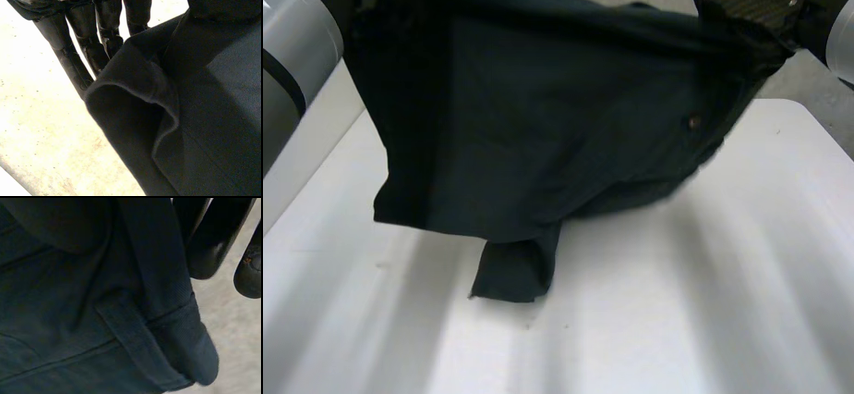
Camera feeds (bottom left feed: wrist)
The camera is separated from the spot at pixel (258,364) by 62.1 centimetres.
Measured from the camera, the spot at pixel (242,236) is 64.7 centimetres away.
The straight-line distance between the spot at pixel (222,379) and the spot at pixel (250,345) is 10.0 centimetres.
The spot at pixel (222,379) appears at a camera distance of 66.0 centimetres.
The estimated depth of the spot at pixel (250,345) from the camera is 63.0 centimetres.
